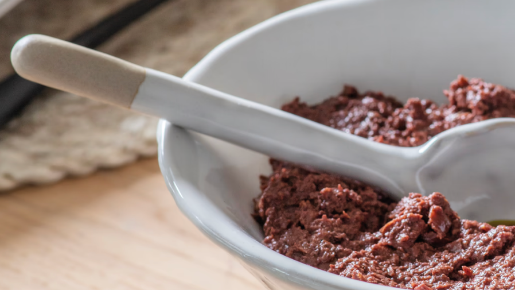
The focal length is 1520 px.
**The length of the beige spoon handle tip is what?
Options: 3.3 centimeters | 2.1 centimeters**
3.3 centimeters

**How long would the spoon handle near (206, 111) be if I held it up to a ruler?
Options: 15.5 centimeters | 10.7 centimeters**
10.7 centimeters

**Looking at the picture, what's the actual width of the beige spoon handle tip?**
1.1 centimeters.

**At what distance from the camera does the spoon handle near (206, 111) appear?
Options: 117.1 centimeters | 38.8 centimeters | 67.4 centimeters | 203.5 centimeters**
38.8 centimeters

